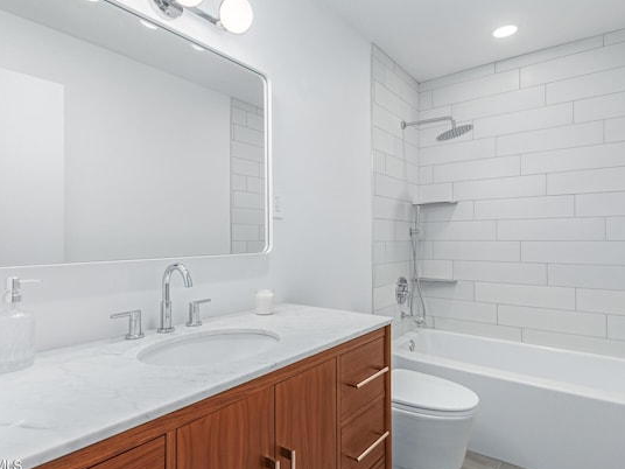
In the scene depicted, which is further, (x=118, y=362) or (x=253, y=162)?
(x=253, y=162)

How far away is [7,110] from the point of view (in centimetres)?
96

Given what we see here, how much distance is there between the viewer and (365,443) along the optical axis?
1267 millimetres

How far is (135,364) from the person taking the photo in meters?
0.88

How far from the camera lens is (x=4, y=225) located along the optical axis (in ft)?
3.10

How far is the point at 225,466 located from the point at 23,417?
37 cm

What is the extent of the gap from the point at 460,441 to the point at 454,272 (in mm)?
1517

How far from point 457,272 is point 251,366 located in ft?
7.89

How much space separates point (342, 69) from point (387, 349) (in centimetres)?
160

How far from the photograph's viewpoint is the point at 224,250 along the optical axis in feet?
4.89

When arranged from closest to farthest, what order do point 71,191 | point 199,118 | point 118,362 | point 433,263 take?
point 118,362, point 71,191, point 199,118, point 433,263

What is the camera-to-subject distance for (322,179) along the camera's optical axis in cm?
201

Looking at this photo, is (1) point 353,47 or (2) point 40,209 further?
(1) point 353,47

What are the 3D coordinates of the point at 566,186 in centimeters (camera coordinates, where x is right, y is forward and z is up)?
(166, 249, 32)

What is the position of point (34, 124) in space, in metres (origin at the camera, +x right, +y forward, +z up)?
(-0.73, 1.00, 0.29)

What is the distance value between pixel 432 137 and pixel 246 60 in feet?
6.25

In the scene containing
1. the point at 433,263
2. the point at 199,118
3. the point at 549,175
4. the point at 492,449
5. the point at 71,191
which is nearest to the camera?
the point at 71,191

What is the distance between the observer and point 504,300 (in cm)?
271

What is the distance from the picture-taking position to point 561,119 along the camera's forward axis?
2519 mm

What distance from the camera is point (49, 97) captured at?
1.03 m

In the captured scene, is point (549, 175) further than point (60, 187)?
Yes

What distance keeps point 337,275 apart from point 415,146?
151cm

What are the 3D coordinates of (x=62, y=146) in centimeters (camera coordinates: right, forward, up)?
(-69, 105, 24)
